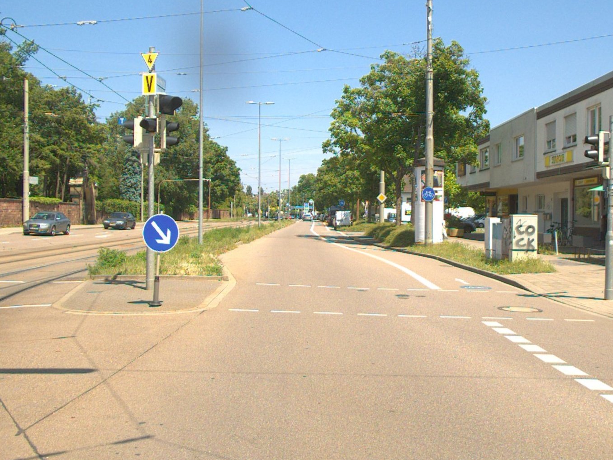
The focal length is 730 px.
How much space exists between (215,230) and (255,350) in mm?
31512

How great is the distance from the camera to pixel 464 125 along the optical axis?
40.9 metres

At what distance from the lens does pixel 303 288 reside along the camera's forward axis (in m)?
16.1

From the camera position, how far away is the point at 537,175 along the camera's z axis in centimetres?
3864

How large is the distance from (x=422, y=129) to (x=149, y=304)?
94.6ft

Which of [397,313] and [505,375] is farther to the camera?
[397,313]

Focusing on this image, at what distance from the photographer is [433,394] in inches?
257

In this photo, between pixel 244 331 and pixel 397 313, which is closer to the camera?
pixel 244 331

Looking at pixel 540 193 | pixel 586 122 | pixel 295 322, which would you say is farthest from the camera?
pixel 540 193

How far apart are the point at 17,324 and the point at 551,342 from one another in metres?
7.39

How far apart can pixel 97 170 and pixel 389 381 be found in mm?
66888

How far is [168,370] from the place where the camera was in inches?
298

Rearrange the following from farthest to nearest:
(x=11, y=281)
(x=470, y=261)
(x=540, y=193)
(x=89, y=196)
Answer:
(x=89, y=196) → (x=540, y=193) → (x=470, y=261) → (x=11, y=281)

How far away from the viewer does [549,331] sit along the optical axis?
34.8 ft

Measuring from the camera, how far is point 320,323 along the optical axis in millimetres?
10902

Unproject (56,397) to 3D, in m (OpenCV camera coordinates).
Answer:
(-2.12, 1.36, 6.37)

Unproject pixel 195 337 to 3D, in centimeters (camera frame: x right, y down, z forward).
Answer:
(-143, 131, 956)

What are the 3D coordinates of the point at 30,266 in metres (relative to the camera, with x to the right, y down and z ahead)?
(-8.17, 1.04, 22.19)

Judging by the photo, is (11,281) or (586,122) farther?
(586,122)

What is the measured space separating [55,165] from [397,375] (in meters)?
65.3

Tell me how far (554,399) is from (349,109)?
45213 millimetres

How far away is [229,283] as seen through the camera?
650 inches

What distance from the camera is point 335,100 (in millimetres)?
50635
